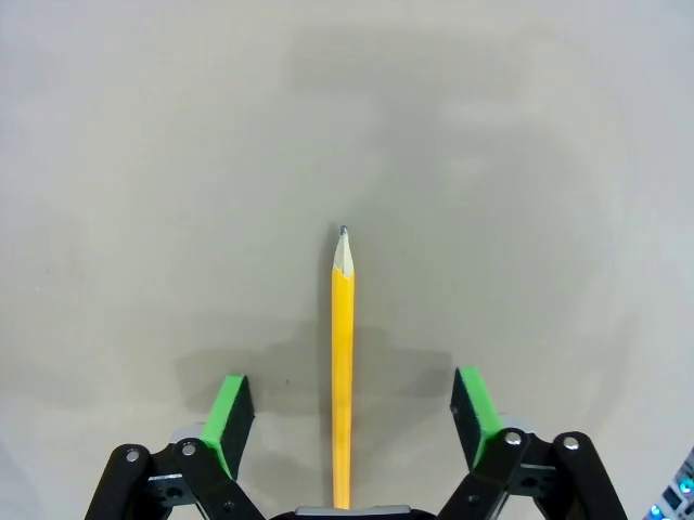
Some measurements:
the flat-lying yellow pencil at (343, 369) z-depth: 14 centimeters
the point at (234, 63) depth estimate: 11 centimeters
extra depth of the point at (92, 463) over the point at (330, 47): 5 centimeters
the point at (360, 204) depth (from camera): 13 centimeters
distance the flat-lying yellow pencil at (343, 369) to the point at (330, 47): 11 centimeters
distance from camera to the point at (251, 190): 12 centimeters
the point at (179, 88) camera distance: 11 centimeters
